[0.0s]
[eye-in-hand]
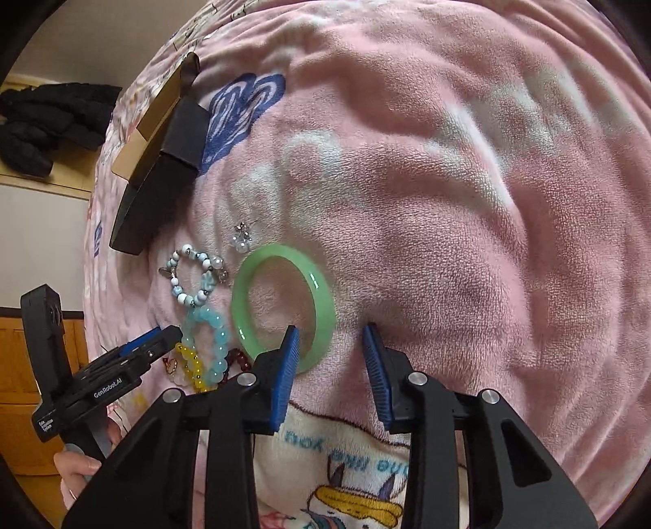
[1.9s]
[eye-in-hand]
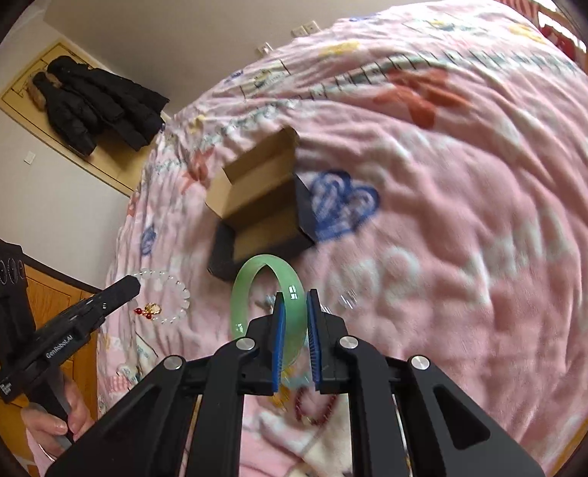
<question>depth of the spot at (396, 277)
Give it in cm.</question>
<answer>Approx. 21.7 centimeters</answer>
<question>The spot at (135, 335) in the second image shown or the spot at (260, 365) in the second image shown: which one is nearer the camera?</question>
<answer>The spot at (260, 365) in the second image shown</answer>
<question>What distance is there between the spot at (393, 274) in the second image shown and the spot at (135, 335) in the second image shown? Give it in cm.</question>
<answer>Approx. 55.5 centimeters</answer>
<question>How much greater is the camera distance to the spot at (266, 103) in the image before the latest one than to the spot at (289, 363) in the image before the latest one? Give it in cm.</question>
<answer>Approx. 6.0 centimeters</answer>
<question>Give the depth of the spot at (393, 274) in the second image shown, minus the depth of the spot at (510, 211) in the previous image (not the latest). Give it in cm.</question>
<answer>13.9 centimeters</answer>
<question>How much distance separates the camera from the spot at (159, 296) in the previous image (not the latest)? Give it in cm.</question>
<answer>Approx. 20.8 centimeters</answer>
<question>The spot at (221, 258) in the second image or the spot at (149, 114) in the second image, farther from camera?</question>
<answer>The spot at (149, 114) in the second image</answer>
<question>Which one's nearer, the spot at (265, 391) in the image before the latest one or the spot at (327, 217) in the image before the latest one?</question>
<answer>The spot at (265, 391) in the image before the latest one</answer>
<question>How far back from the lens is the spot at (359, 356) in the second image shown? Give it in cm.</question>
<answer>Approx. 7.0 centimeters</answer>
